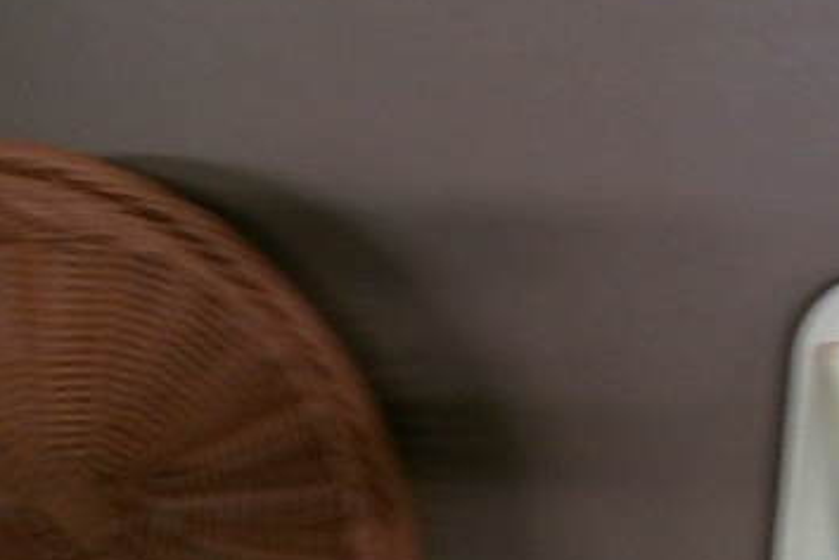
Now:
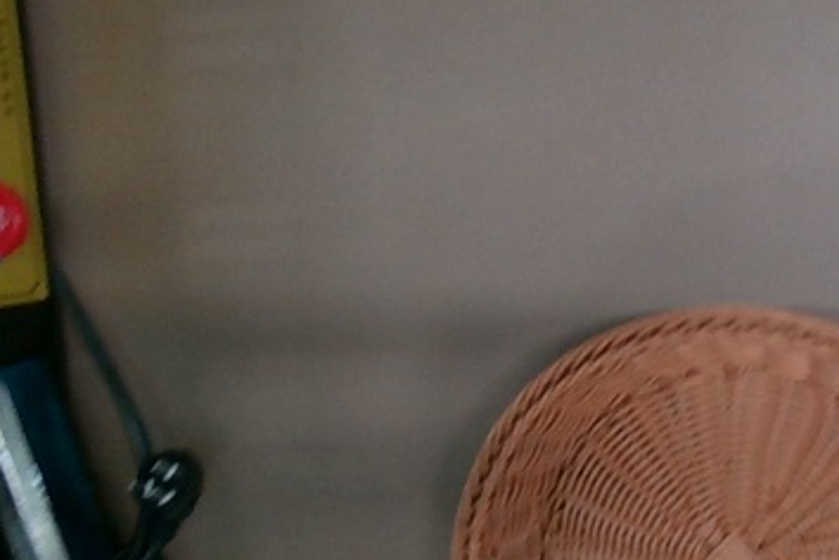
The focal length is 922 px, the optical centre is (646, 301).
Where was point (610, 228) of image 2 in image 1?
out of view
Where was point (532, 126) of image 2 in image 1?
out of view
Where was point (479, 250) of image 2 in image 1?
out of view
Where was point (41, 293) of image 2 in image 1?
out of view
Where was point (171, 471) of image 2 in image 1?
out of view
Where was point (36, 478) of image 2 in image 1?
out of view
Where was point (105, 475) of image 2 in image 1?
out of view
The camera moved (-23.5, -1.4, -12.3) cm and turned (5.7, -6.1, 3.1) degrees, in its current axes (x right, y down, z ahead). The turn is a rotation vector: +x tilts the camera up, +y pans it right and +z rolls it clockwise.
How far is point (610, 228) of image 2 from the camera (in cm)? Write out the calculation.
Match in image 1: out of view, so can't triangulate
Depth ≈ 50.7 cm
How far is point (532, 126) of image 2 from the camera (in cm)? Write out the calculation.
Match in image 1: out of view, so can't triangulate
Depth ≈ 50.6 cm
